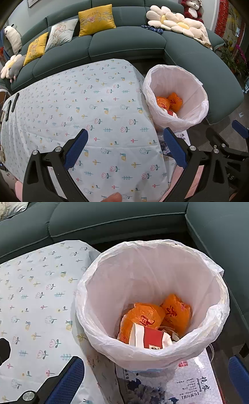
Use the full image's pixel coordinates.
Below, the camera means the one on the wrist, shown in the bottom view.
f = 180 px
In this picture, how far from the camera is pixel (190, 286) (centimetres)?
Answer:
From where the picture was taken, pixel (190, 286) is about 38.5cm away.
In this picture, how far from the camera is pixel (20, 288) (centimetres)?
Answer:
From where the picture was taken, pixel (20, 288) is about 38.9cm away.
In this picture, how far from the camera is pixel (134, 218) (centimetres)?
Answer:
From where the picture was taken, pixel (134, 218) is about 78.0cm away.
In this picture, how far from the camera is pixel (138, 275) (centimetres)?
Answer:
From where the picture was taken, pixel (138, 275) is about 42.1cm away.
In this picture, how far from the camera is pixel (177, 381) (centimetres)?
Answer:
From where the picture was taken, pixel (177, 381) is about 42.9cm away.
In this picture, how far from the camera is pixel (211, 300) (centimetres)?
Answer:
From where the picture was taken, pixel (211, 300) is about 30.7cm away.
